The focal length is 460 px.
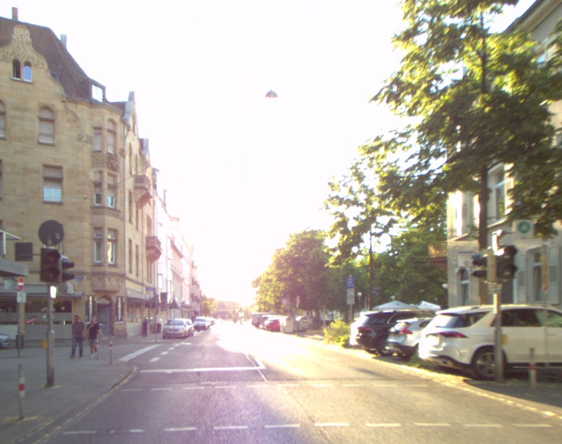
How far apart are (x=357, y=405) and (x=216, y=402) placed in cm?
270

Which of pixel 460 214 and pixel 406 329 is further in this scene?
pixel 460 214

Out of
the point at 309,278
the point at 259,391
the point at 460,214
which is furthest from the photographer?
the point at 309,278

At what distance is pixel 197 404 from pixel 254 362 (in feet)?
25.4

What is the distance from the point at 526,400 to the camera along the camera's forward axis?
894 centimetres

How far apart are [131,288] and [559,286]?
27171 mm

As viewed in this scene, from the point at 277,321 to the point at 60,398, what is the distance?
41572 millimetres

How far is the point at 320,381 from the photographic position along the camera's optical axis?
11209 mm

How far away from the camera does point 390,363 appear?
15.6 m

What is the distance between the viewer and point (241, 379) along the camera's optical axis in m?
11.5

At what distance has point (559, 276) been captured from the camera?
18.4 meters

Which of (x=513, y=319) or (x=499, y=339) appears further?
(x=513, y=319)

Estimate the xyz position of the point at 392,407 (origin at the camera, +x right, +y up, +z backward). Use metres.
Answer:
(2.00, -3.35, -8.14)

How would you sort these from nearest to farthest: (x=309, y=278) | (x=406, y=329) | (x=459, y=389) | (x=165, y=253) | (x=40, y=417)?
(x=40, y=417)
(x=459, y=389)
(x=406, y=329)
(x=309, y=278)
(x=165, y=253)

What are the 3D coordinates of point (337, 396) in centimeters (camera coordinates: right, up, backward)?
(114, -358, -919)

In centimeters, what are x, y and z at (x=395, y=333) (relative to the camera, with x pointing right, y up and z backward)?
(373, -378, -1556)

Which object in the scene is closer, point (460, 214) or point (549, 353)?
point (549, 353)

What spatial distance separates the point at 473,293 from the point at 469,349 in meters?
14.2

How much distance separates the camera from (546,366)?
10.9 meters

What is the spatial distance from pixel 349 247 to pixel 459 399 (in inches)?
679

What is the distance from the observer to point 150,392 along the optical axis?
31.8 ft

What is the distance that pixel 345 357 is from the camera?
58.0ft

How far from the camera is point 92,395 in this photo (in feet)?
29.7
